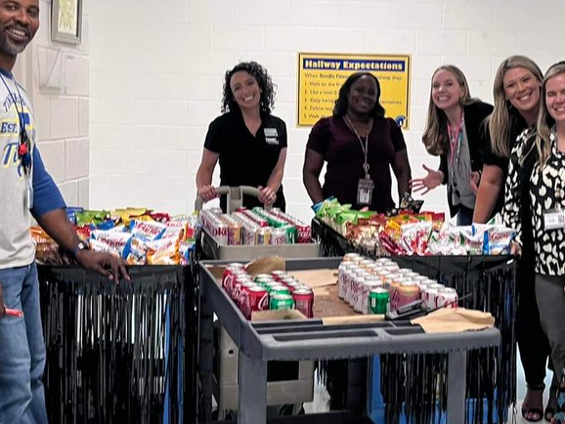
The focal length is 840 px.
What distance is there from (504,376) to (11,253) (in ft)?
6.07

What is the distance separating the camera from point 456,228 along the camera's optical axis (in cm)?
318

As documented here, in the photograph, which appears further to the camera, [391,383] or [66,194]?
[66,194]

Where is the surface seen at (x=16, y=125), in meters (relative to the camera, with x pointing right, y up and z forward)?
(-0.77, 0.25, 2.50)

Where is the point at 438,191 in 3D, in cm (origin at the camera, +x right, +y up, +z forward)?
(123, 16, 652)

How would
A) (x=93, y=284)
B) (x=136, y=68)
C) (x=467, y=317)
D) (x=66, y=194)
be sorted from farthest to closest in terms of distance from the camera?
1. (x=136, y=68)
2. (x=66, y=194)
3. (x=93, y=284)
4. (x=467, y=317)

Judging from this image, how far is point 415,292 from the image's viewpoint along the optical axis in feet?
7.66

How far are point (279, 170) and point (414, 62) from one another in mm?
2332

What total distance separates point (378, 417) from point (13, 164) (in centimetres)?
172

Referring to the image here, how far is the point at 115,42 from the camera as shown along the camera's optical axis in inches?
253

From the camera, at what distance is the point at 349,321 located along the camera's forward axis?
2.21m

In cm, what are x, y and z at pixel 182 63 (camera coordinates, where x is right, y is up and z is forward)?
(-76, 113, 642)

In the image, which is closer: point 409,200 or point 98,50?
point 409,200

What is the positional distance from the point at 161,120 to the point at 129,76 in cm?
41

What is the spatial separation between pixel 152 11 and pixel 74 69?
242cm

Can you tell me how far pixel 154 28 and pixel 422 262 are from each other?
3959mm

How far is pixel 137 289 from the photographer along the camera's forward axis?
2882mm

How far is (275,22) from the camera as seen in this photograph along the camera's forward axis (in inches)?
249

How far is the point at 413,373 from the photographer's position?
10.3 ft

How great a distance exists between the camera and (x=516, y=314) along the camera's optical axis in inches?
129

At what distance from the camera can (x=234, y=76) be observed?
4.32 metres

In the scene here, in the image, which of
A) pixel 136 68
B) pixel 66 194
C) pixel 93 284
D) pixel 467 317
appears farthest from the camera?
pixel 136 68
